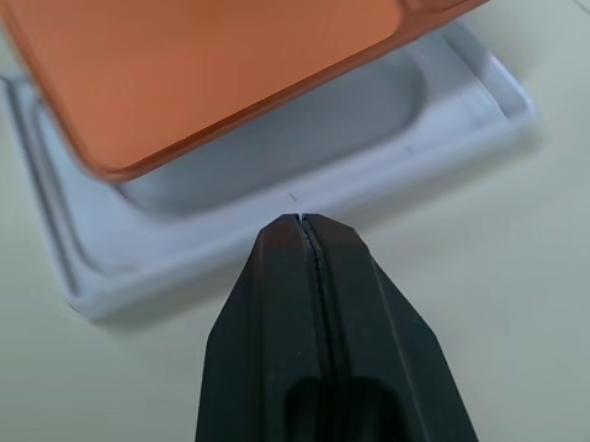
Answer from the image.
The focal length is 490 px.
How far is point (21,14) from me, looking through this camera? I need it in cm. The camera is 13.1 centimeters from point (21,14).
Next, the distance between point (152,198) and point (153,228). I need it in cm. About 1.1 centimeters.
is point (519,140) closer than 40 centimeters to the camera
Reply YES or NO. YES.
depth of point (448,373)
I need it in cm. Depth: 6.5 centimeters.
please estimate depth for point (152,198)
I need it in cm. 17.0 centimeters or so.
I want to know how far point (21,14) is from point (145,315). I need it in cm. Straight line: 9.8 centimeters.
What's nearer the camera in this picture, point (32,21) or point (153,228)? Closer: point (32,21)
